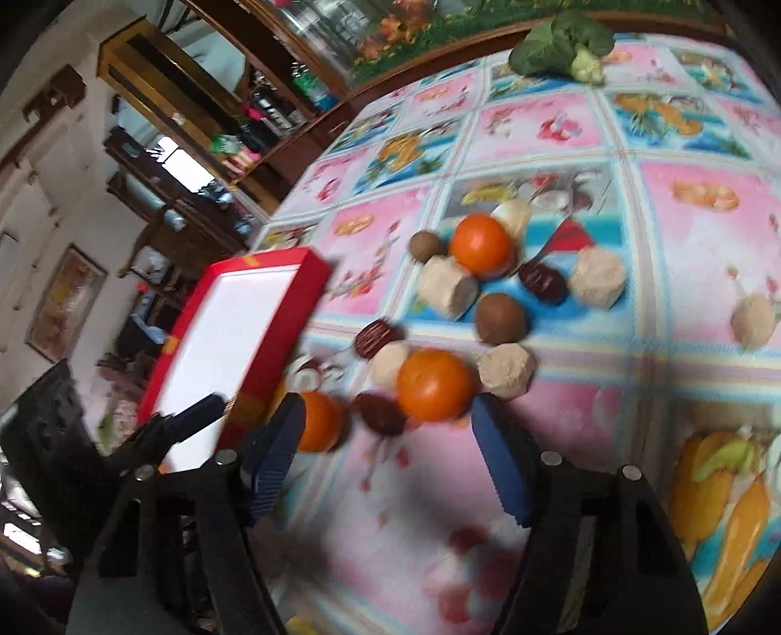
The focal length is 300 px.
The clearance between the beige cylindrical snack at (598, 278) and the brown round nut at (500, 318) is 2.3 cm.
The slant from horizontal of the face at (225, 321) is 3 degrees.
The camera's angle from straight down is 47 degrees.
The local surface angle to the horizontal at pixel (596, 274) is 9 degrees.
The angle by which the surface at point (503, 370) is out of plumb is 84 degrees.
